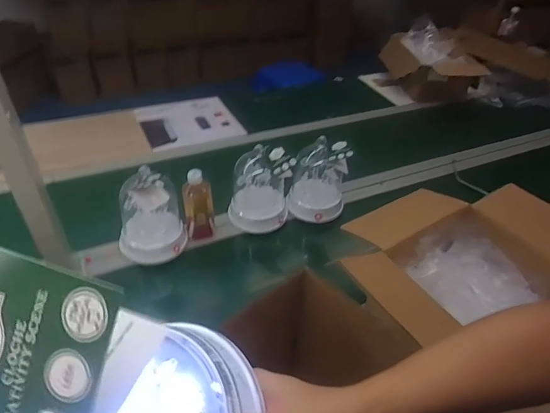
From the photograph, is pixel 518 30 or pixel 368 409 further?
pixel 518 30

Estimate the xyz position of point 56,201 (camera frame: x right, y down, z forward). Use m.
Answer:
(-0.601, -0.015, 1.126)

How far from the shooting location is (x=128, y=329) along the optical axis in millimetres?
183

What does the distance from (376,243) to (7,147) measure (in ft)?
2.108

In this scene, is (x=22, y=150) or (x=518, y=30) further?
(x=518, y=30)

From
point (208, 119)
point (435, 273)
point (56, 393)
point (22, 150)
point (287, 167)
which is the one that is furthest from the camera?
point (208, 119)

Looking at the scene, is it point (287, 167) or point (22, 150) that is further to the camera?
point (287, 167)

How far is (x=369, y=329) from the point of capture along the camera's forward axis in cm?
45.2

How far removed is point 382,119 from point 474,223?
65.1 centimetres

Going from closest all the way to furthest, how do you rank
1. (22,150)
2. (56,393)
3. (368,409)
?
1. (56,393)
2. (368,409)
3. (22,150)

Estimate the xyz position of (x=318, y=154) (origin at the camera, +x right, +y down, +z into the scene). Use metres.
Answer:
(0.112, -0.132, 1.046)

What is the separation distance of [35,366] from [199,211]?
0.805 m

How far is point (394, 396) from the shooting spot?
0.310 m

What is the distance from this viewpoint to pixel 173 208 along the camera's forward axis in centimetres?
95.0

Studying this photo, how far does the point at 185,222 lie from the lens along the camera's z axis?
37.65 inches

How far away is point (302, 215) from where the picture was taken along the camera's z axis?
1045mm

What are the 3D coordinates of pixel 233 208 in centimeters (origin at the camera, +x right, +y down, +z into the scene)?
(-10.4, 0.4, 103.8)

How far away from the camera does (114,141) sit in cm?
127.9

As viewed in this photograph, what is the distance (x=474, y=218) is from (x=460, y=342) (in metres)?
0.566

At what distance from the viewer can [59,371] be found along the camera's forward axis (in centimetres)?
13.5

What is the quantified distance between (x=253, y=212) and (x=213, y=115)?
1.855 ft

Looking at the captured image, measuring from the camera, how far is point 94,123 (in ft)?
4.346

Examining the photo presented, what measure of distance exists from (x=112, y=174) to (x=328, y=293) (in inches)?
34.58
